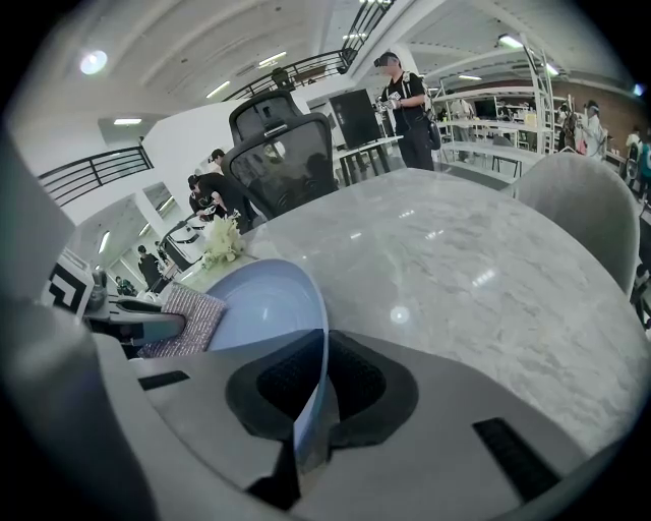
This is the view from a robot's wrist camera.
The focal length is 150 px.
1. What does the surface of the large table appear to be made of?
Marble or marble-like stone
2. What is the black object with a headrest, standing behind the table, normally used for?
It is normally used for sitting on.
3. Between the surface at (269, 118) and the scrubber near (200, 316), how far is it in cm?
About 67.6cm apart.
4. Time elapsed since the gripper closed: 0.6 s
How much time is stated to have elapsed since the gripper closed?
0.6 seconds
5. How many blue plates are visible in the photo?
There is one blue plate.
